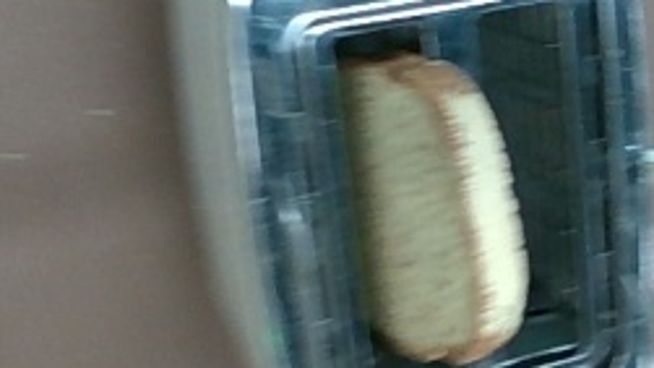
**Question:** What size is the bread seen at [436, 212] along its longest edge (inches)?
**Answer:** about 4in

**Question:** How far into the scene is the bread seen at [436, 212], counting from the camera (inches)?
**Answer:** about 13in

